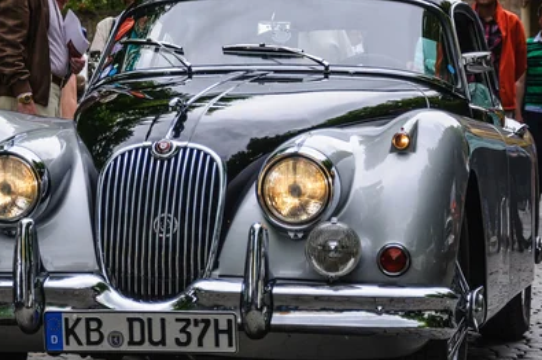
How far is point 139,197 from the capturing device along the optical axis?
548 centimetres

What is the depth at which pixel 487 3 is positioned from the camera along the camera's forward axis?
472 inches

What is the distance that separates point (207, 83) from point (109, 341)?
4.56 ft

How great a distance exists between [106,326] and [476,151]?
1609mm

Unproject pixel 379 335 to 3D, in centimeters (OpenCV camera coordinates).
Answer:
(35, 50, 533)

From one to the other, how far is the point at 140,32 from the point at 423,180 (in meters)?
2.00

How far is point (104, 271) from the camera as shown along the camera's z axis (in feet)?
17.9

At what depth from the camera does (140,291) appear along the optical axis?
541cm

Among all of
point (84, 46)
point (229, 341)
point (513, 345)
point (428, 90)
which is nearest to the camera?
point (229, 341)

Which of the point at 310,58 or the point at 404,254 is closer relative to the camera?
the point at 404,254

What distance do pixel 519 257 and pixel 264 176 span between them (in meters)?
2.33

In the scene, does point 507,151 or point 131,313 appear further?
point 507,151

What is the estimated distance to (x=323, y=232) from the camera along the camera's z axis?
530cm

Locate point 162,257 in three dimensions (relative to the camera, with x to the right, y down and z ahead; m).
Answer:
(-0.35, 0.25, 5.40)

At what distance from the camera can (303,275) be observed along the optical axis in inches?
209

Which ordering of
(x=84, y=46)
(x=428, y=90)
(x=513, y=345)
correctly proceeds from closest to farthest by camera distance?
(x=428, y=90), (x=513, y=345), (x=84, y=46)

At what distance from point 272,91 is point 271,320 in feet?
3.92

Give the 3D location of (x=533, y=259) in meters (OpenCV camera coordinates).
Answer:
(1.26, 0.38, 8.04)

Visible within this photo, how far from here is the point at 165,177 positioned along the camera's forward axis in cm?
548

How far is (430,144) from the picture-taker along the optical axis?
18.3 feet

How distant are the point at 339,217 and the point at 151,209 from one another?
0.62m

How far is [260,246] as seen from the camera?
5271mm

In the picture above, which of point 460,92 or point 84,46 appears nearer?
point 460,92
